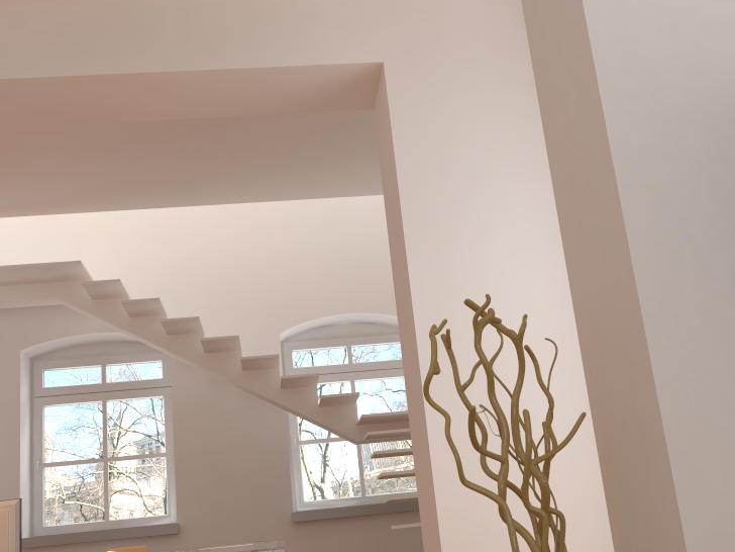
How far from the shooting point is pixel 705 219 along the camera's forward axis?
1.74m

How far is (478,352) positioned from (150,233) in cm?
699

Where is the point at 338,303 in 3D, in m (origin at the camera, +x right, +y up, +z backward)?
(-0.27, -0.26, -8.28)

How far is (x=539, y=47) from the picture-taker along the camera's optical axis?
215cm

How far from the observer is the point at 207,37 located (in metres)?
4.53

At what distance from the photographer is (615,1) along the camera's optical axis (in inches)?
73.7

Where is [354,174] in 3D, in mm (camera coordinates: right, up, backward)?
(-97, 775, -6874)

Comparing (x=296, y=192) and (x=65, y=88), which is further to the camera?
(x=296, y=192)

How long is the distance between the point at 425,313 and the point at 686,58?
246 centimetres

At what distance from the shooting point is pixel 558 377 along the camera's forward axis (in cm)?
416

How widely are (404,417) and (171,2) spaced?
3.77 metres

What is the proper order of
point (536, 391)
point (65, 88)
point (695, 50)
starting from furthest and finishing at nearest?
point (65, 88) → point (536, 391) → point (695, 50)

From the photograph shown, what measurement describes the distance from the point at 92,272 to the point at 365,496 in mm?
3227

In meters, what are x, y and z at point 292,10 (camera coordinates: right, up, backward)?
(-0.39, 1.36, -4.62)

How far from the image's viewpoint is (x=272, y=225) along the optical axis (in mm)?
8447

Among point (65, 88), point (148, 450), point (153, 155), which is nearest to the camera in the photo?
point (65, 88)

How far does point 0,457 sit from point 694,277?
7150 mm

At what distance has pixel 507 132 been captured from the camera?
4.52 metres

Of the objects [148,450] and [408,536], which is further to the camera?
[148,450]

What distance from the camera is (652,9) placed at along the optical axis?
1.87 metres

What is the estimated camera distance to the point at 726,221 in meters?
1.74

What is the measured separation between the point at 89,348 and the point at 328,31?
15.7 feet

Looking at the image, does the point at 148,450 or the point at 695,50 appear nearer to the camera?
the point at 695,50
